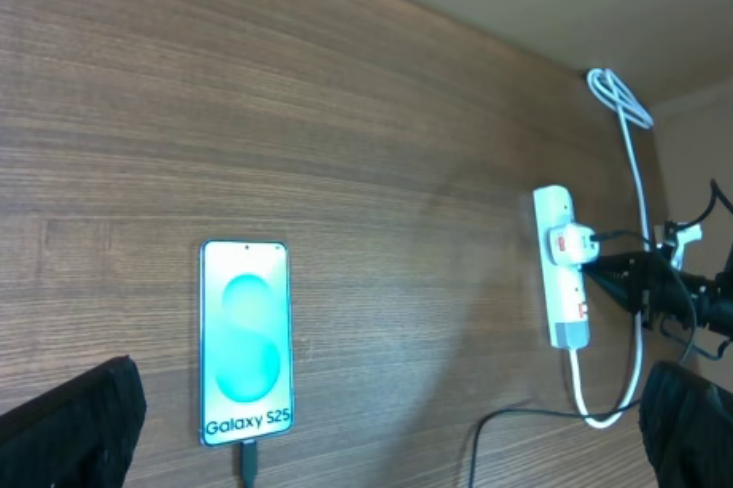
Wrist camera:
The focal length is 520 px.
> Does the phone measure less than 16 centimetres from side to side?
Yes.
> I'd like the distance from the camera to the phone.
Approx. 38.2 centimetres.
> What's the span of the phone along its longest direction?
Approx. 14.4 centimetres.
